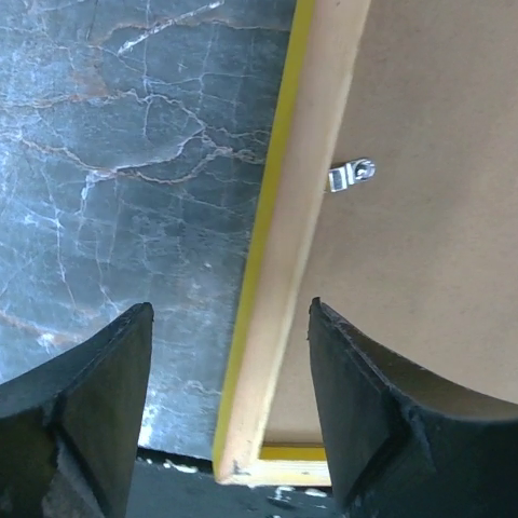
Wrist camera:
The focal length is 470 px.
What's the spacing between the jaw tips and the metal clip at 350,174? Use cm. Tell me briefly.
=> I'd put it at 6 centimeters.
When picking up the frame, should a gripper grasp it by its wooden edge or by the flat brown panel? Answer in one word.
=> Edge
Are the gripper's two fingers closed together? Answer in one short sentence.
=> No, there is a wide gap between them.
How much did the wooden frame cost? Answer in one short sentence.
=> The photo can't show what the frame cost.
